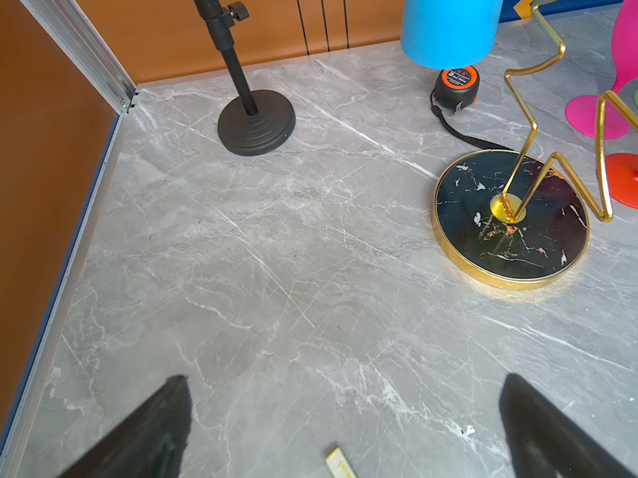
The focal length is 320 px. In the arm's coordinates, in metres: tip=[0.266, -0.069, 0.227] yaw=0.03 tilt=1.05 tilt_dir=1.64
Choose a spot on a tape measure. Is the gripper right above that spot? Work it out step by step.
Tape measure: pixel (457, 81)
Where the gripper would land: (366, 420)
Gap right in the image ≈ 0.134 m
Gap up in the image ≈ 0.356 m
Image right, in the arm's axes = (cos(yaw), sin(yaw)) = (cos(0.03), sin(0.03)) = (1.000, 0.030)
Image up, in the arm's axes = (-sin(yaw), cos(yaw)) = (-0.030, 1.000)
Move = gap right × image right + gap up × image up = 0.134 × (1.000, 0.030) + 0.356 × (-0.030, 1.000) = (0.123, 0.360) m
New position = tip + move = (0.266, -0.069) + (0.123, 0.360) = (0.389, 0.291) m
Length of the move = √(0.123² + 0.360²) = 0.380 m
Lined up (within 0.02 m)? 0.380 ≥ 0.02, so no
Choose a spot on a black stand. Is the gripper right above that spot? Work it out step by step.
Black stand: pixel (258, 117)
Where the gripper would land: (366, 420)
Gap right in the image ≈ -0.138 m
Gap up in the image ≈ 0.337 m
Image right, in the arm's axes = (cos(yaw), sin(yaw)) = (cos(0.03), sin(0.03)) = (1.000, 0.030)
Image up, in the arm's axes = (-sin(yaw), cos(yaw)) = (-0.030, 1.000)
Move = gap right × image right + gap up × image up = -0.138 × (1.000, 0.030) + 0.337 × (-0.030, 1.000) = (-0.148, 0.333) m
New position = tip + move = (0.266, -0.069) + (-0.148, 0.333) = (0.118, 0.264) m
Length of the move = √((-0.148)² + 0.333²) = 0.364 m
Lined up (within 0.02 m)? 0.364 ≥ 0.02, so no
